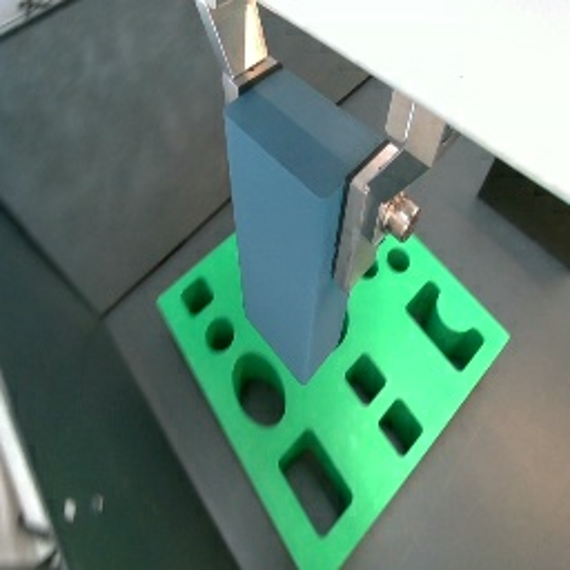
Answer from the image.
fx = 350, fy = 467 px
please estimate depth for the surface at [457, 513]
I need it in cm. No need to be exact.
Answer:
29cm
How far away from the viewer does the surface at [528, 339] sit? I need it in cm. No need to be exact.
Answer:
35cm
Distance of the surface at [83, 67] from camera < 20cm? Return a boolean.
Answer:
false
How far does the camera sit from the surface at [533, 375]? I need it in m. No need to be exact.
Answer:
0.34m
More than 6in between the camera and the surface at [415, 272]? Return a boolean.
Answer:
true
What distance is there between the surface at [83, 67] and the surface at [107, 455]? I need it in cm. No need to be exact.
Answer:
29cm
